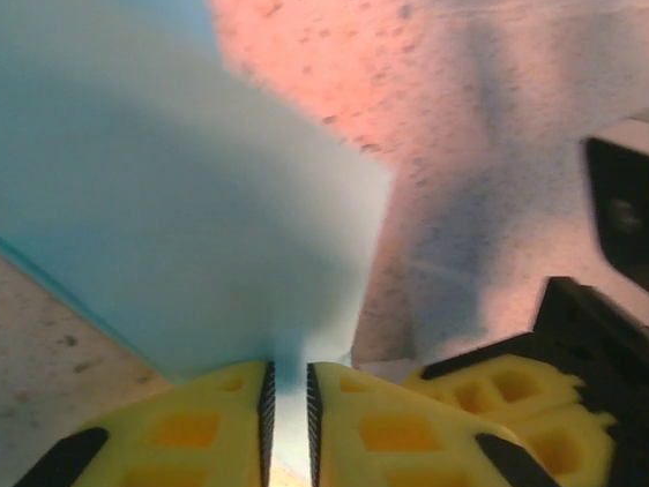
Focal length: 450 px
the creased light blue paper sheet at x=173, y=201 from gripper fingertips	4.4 cm
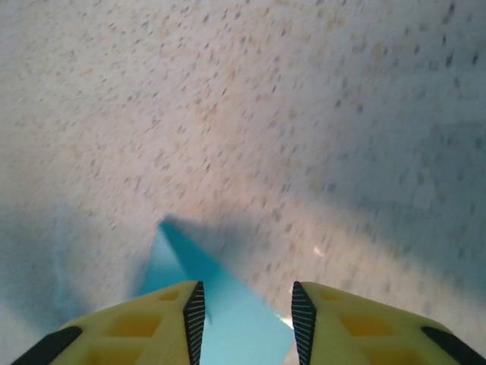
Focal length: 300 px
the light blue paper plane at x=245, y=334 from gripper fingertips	6.8 cm
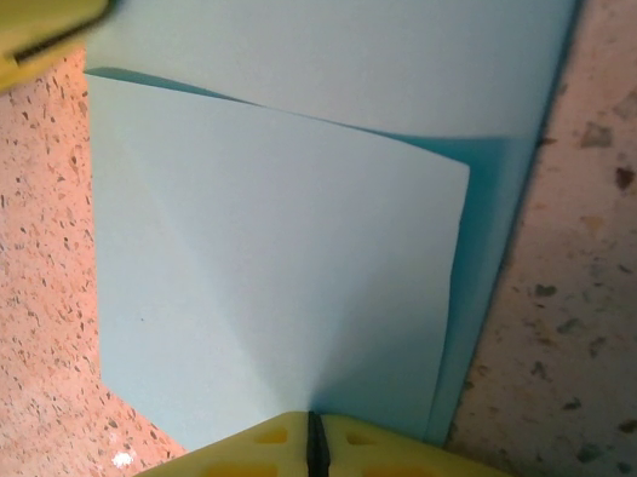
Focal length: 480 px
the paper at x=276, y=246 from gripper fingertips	3.8 cm
